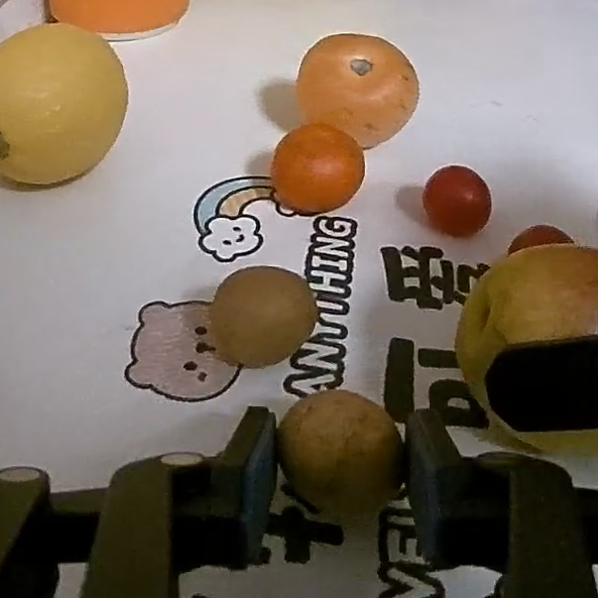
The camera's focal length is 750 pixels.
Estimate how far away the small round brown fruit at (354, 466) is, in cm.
15.4
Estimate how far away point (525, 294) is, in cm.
16.8
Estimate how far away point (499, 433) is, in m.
0.19
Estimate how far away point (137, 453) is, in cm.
17.2
